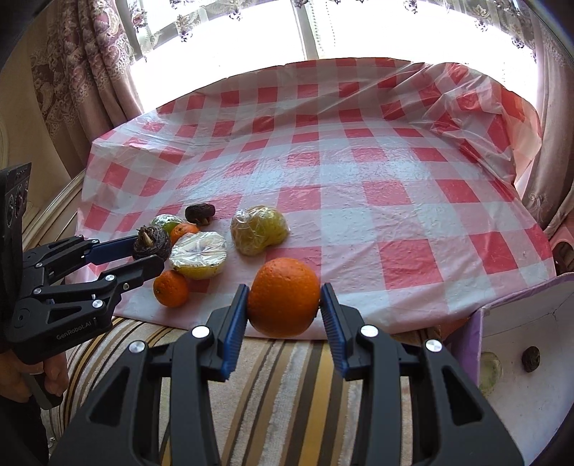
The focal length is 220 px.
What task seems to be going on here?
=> Picking up and moving fruit
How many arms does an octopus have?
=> Eight arms
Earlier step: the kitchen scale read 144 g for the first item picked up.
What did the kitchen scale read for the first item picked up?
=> The scale read 144 g.
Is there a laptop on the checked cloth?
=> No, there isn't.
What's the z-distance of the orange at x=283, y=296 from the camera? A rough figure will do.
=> 10 cm.
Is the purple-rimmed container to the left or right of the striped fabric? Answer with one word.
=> Right
